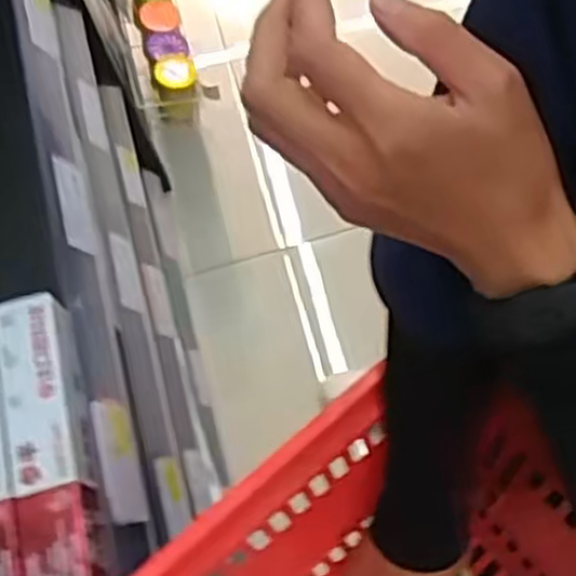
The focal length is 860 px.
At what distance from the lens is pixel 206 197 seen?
168.6cm

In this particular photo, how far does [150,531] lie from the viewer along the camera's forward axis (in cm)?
70.6

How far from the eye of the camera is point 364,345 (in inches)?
58.62

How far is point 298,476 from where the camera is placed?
0.517 meters

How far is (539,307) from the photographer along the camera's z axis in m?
0.329

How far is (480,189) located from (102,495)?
0.476 metres

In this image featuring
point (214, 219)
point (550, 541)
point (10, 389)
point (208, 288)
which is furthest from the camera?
point (214, 219)

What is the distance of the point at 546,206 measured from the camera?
1.074 feet

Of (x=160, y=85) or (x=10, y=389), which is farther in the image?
(x=160, y=85)

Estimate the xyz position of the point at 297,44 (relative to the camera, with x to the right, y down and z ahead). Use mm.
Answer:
(4, -87, 303)

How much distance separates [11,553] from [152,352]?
1.260 feet

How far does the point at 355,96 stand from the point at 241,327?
129.7 centimetres

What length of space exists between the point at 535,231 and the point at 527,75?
0.061m

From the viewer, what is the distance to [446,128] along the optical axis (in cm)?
30.5

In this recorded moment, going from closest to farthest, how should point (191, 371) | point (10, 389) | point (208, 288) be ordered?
1. point (10, 389)
2. point (191, 371)
3. point (208, 288)

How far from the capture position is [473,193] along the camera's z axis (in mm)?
316

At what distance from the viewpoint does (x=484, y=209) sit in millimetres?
321

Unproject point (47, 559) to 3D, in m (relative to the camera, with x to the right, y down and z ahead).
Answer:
(-0.163, 0.185, 0.636)

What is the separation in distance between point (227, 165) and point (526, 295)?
1387 millimetres

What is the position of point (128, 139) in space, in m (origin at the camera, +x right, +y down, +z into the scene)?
(-0.229, -0.217, 1.275)

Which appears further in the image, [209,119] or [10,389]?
[209,119]

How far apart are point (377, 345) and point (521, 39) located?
1195 mm
